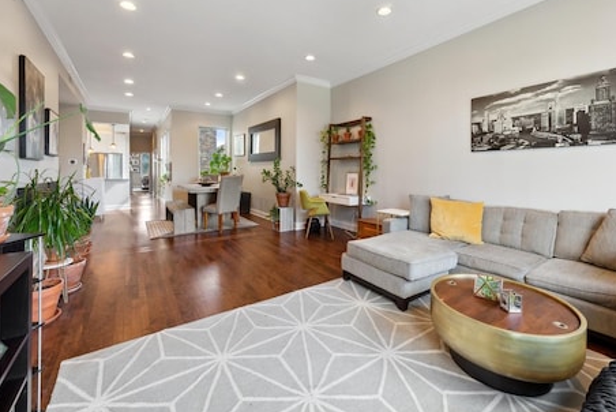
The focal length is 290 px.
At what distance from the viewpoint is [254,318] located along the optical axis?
246cm

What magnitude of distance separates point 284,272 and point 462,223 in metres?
2.03

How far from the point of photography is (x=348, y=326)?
2332mm

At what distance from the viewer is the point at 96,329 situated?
2.34 meters

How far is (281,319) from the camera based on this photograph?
243 cm

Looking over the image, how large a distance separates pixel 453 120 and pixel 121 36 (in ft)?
14.2

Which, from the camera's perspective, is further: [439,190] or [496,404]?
[439,190]

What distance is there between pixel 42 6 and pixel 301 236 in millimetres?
4307

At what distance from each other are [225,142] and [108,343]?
6789 millimetres

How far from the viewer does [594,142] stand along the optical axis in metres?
2.35

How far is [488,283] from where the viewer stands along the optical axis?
6.34ft

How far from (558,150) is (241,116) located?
6.76 metres

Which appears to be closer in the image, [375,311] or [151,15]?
[375,311]

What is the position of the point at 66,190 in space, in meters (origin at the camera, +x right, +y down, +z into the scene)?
(-1.96, -0.16, 2.42)

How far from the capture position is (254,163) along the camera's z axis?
703 cm

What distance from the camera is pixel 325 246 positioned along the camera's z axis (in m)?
4.51

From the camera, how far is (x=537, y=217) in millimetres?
2648

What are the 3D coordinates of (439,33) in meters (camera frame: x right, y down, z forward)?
(1.67, -2.19, 3.31)

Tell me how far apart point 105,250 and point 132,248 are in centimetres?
35

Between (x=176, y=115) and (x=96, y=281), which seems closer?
(x=96, y=281)

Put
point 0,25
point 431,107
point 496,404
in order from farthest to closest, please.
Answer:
point 431,107, point 0,25, point 496,404

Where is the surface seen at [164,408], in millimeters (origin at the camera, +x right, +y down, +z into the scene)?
(-722, 1003, 1635)

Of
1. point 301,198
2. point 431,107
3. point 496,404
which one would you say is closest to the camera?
point 496,404
